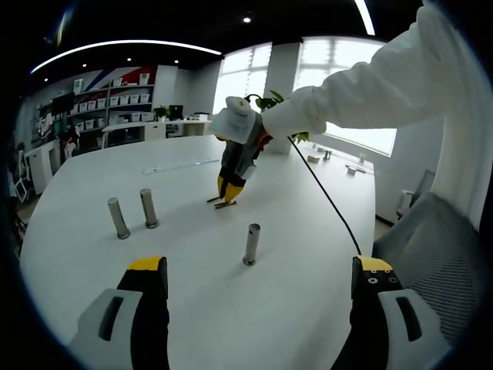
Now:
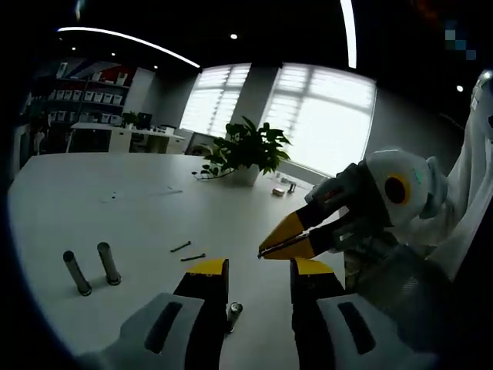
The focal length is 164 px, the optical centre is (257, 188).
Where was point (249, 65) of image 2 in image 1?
[270, 44]
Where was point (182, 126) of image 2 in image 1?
[215, 112]
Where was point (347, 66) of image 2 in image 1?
[366, 34]
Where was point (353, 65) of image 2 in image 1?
[372, 33]
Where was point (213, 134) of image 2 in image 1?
hidden
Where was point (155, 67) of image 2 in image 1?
[176, 62]
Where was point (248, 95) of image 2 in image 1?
[275, 73]
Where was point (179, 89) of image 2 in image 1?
[205, 78]
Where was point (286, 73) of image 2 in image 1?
[309, 47]
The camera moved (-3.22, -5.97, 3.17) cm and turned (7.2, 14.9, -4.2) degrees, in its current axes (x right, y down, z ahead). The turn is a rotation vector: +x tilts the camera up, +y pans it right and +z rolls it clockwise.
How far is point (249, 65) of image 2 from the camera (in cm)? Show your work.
In image 1: (270, 44)
Lens distortion: too large to triangulate
Estimated depth ≈ 280.7 cm
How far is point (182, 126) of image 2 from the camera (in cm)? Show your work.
In image 1: (215, 112)
Lens distortion: too large to triangulate
Estimated depth ≈ 388.4 cm
